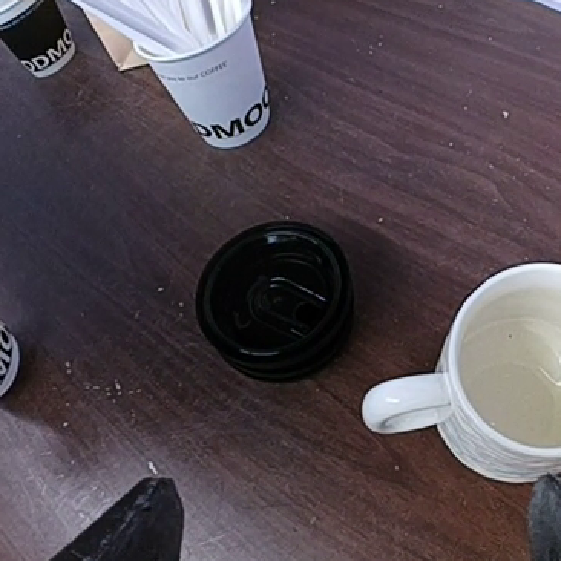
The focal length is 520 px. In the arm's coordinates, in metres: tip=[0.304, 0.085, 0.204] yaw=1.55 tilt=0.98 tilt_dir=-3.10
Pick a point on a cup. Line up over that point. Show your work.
Cup: pixel (534, 383)
Where the gripper would land: (394, 522)
Error right in the picture ≈ 0.085 m
Error up in the picture ≈ 0.072 m
Picture right, in the arm's axes = (cos(yaw), sin(yaw)) = (cos(1.55), sin(1.55)) = (0.021, 1.000)
Picture up, in the arm's axes = (-sin(yaw), cos(yaw)) = (-1.000, 0.021)
Move = error right × picture right + error up × picture up = 0.085 × (0.021, 1.000) + 0.072 × (-1.000, 0.021) = (-0.070, 0.087) m
New position = tip + move = (0.304, 0.085) + (-0.070, 0.087) = (0.234, 0.172) m
Distance to move = √((-0.070)² + 0.087²) = 0.112 m
Lined up already (within 0.02 m)? 0.112 ≥ 0.02, so no
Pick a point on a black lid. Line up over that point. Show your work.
Black lid: pixel (275, 290)
Where the gripper would land: (394, 522)
Error right in the picture ≈ -0.063 m
Error up in the picture ≈ 0.133 m
Picture right, in the arm's axes = (cos(yaw), sin(yaw)) = (cos(1.55), sin(1.55)) = (0.021, 1.000)
Picture up, in the arm's axes = (-sin(yaw), cos(yaw)) = (-1.000, 0.021)
Move = error right × picture right + error up × picture up = -0.063 × (0.021, 1.000) + 0.133 × (-1.000, 0.021) = (-0.134, -0.060) m
New position = tip + move = (0.304, 0.085) + (-0.134, -0.060) = (0.170, 0.025) m
Distance to move = √((-0.134)² + (-0.060)²) = 0.147 m
Lined up already (within 0.02 m)? 0.147 ≥ 0.02, so no
